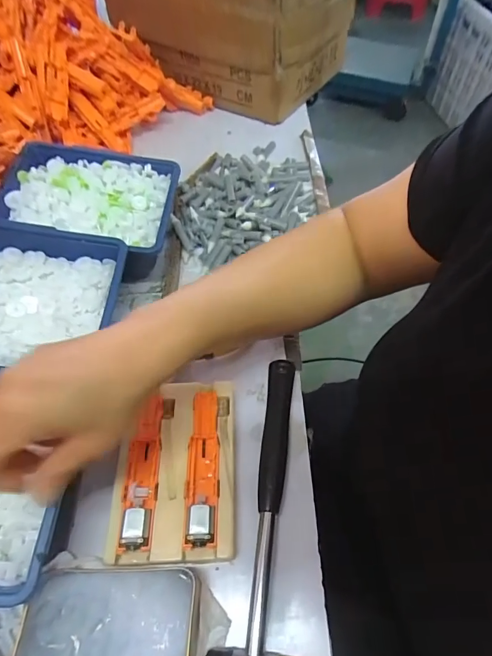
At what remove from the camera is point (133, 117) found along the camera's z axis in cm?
61.6

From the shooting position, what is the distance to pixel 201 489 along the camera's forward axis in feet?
0.936

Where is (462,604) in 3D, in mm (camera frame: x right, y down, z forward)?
(211, 270, 342)

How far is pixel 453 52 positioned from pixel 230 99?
76.67 inches

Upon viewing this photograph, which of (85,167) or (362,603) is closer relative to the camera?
(362,603)

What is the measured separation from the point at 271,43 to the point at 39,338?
48.4 cm

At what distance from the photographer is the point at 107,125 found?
596mm

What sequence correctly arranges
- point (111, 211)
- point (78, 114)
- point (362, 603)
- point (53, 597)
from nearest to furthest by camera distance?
point (53, 597)
point (362, 603)
point (111, 211)
point (78, 114)

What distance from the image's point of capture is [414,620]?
1.135 feet

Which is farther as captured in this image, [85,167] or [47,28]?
[47,28]

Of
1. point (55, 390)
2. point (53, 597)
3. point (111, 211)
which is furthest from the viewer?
point (111, 211)

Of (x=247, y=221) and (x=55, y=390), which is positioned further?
(x=247, y=221)

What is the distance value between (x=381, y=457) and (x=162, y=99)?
0.591 metres

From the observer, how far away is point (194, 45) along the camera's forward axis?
2.015 feet

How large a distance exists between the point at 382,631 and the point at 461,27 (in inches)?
97.35

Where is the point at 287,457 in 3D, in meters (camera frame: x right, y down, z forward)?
(0.035, 0.109, 0.314)

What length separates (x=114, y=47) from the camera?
630 millimetres

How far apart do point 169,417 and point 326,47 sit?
1.998 ft

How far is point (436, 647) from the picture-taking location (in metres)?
0.325

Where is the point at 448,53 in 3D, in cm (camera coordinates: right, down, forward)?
(100.2, -133.0, 197.6)

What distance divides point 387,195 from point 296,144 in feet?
1.052

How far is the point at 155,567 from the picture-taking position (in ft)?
0.839

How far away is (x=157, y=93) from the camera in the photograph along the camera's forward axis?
63.0cm
